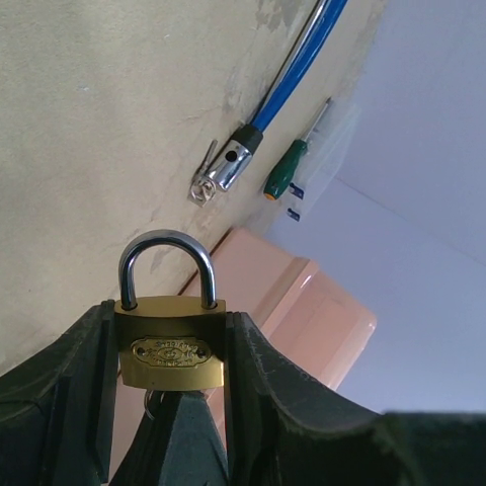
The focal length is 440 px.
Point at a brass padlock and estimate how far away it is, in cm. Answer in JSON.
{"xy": [170, 326], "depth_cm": 13.3}
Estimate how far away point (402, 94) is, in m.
0.65
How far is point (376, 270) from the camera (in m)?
0.82
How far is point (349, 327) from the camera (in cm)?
49.9
